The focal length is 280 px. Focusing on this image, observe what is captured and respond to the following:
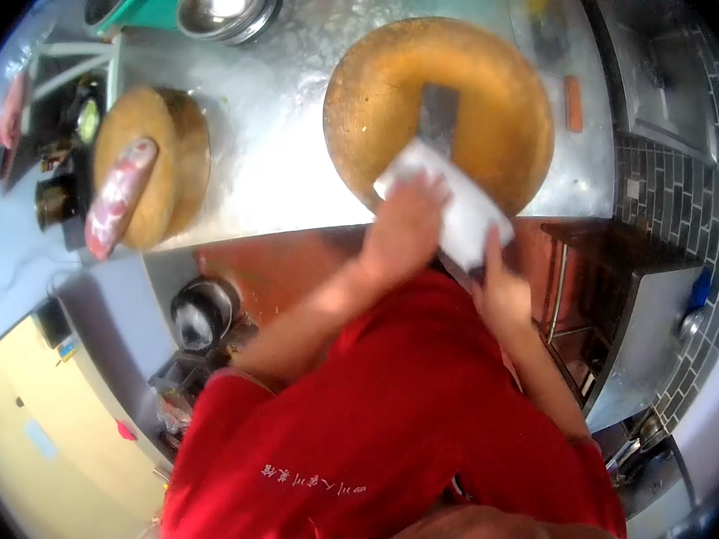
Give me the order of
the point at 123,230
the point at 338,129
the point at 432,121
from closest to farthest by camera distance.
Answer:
the point at 432,121 < the point at 338,129 < the point at 123,230

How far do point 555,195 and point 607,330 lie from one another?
134.3 centimetres

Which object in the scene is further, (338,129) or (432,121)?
(338,129)

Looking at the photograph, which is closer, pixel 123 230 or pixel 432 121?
pixel 432 121

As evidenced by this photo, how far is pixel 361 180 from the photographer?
1.335 ft

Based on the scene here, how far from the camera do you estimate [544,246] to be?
1282mm

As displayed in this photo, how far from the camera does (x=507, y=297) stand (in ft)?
1.18

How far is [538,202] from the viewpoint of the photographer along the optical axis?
438 millimetres

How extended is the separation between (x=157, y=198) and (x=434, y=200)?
1.752 ft

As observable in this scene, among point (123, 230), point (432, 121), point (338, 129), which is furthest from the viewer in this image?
point (123, 230)

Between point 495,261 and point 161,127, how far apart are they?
65.2 cm

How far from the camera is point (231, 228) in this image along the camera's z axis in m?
0.56

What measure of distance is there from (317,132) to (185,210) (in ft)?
1.08

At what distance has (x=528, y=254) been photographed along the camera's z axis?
136.1 centimetres

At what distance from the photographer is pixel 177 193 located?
451 mm

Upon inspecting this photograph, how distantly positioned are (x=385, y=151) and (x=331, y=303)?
0.771 feet

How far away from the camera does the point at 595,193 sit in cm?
39.8

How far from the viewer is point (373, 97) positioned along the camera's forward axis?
1.167ft

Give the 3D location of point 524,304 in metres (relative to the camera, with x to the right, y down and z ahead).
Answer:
(0.246, 0.051, 0.359)

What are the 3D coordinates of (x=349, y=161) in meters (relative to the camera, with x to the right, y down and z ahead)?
(-0.015, -0.165, 0.400)

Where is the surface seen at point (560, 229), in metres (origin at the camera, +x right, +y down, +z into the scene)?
(1.037, -0.214, 1.149)

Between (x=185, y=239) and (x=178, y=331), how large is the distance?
1080 millimetres
